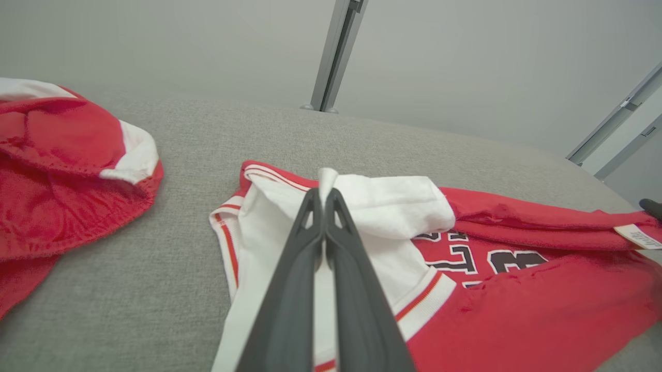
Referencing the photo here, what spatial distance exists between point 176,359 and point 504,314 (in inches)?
8.13

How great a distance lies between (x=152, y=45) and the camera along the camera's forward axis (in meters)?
0.501

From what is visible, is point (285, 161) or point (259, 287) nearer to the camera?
point (259, 287)

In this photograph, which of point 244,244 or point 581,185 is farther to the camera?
point 581,185

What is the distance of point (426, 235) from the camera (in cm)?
21.4

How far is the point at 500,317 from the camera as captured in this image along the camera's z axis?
17.3 centimetres

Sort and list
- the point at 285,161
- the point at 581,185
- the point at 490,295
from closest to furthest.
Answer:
the point at 490,295 → the point at 285,161 → the point at 581,185

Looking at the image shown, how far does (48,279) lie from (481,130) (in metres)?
0.961

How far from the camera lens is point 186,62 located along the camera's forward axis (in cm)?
53.7

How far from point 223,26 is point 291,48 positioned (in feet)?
0.468

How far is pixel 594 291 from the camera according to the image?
20.7 cm

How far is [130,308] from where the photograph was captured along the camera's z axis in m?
0.130

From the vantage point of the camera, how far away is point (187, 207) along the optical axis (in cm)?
18.3

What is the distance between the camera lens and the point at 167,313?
13.4cm

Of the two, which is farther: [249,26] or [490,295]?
[249,26]

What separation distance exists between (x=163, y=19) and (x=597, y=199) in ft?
2.814

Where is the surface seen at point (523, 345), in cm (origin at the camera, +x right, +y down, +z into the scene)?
(12.9, 11.1, 16.4)

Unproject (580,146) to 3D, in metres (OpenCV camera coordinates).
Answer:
(0.955, -0.128, 0.934)

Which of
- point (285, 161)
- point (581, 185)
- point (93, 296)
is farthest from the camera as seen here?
point (581, 185)

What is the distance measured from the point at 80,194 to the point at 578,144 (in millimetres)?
1347

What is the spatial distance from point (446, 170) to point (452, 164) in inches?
0.99

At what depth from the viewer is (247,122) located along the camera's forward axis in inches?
11.50

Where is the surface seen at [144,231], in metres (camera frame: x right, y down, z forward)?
(-0.120, 0.034, 0.161)
